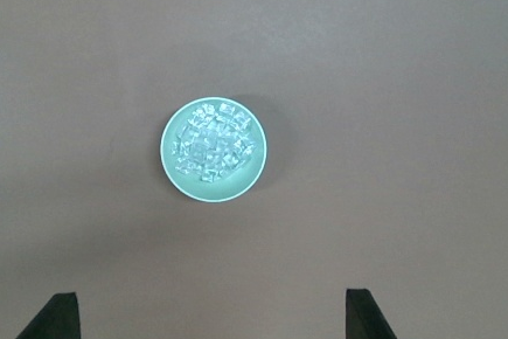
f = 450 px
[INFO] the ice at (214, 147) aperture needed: 0.100 meters
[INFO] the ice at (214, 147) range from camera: 0.600 meters
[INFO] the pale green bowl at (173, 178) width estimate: 0.138 meters
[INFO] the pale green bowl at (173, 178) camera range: 0.584 meters
